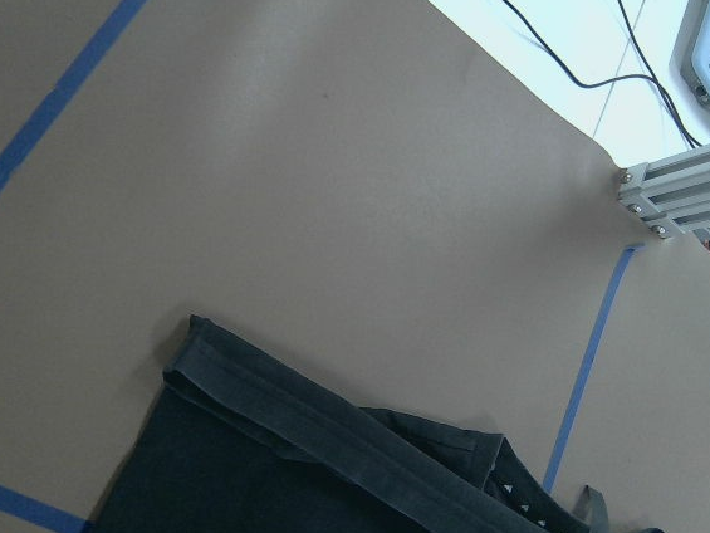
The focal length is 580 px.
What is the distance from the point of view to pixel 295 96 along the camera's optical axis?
37.3 cm

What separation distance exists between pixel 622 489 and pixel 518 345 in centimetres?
14.9

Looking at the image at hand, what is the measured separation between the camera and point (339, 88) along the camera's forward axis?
0.388 metres

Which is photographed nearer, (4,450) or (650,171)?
(4,450)

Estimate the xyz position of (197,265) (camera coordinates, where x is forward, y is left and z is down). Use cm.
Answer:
(33.3, 8.9, 0.0)

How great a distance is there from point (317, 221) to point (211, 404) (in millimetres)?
126

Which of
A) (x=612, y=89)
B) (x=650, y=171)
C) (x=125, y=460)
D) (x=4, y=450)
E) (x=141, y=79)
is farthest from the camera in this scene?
(x=612, y=89)

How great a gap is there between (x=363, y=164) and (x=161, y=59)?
0.136m

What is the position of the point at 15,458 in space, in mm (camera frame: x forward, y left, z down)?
(283, 164, 93)

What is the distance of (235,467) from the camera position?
325 mm

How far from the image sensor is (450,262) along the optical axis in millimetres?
405

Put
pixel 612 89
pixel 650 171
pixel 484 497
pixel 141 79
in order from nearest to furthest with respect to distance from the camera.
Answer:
1. pixel 141 79
2. pixel 484 497
3. pixel 650 171
4. pixel 612 89

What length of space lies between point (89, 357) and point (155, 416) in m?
0.046

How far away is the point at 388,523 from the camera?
0.350m

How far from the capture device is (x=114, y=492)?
0.981 feet

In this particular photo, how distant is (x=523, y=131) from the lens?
0.452 metres

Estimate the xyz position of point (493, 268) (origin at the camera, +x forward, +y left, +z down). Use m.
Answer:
(0.420, -0.100, 0.001)

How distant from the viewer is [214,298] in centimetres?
33.4

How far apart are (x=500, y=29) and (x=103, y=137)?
1.422ft

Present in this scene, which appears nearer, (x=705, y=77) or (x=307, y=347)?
(x=307, y=347)

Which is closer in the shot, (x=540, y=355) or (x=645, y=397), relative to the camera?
(x=540, y=355)

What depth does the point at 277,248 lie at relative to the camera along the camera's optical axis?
0.354 metres

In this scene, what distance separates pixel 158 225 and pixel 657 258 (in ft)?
1.339
